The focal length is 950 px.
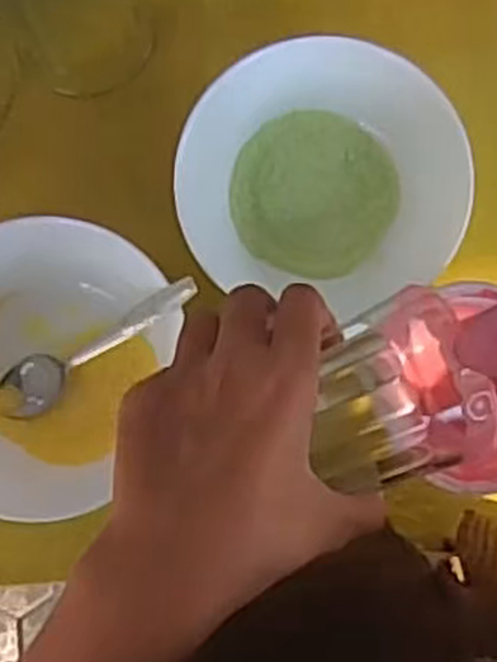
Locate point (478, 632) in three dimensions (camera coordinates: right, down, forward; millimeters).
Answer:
(86, 112, 358)

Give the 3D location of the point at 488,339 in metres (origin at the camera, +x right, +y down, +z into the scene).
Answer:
(0.092, 0.003, 0.358)

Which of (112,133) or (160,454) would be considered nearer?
(160,454)

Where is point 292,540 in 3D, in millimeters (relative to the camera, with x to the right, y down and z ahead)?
(15, 71, 326)

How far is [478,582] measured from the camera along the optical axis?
1.301ft

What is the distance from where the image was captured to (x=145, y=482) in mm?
330

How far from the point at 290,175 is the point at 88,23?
14.1cm

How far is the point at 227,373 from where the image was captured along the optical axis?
1.118 feet

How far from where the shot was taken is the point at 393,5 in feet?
1.719

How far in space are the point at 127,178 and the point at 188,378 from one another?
0.783ft

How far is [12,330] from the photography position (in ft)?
1.708

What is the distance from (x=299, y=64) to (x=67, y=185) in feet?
0.544

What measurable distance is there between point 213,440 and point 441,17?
0.305 metres

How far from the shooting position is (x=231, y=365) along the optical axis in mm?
342

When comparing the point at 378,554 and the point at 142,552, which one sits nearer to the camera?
the point at 142,552

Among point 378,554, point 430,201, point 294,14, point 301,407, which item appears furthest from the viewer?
point 294,14

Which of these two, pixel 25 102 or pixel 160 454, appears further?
pixel 25 102

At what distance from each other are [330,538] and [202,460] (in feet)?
0.184

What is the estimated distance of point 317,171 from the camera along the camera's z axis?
511 millimetres

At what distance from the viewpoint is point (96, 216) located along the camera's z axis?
55.9cm

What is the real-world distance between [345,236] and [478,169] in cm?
8.3

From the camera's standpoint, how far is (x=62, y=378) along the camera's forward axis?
50.3 cm

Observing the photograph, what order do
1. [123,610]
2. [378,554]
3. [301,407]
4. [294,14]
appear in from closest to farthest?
[123,610] → [301,407] → [378,554] → [294,14]
